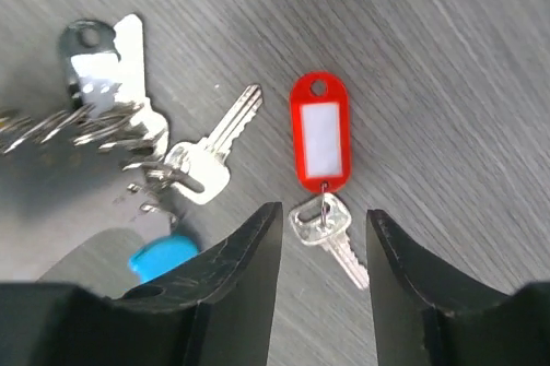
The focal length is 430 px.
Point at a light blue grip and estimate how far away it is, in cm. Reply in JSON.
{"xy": [164, 254], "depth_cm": 16.8}
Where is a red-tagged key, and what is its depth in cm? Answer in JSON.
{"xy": [319, 103], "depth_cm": 16.0}
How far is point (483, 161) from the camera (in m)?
0.18
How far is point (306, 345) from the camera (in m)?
0.21
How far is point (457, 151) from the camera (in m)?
0.17
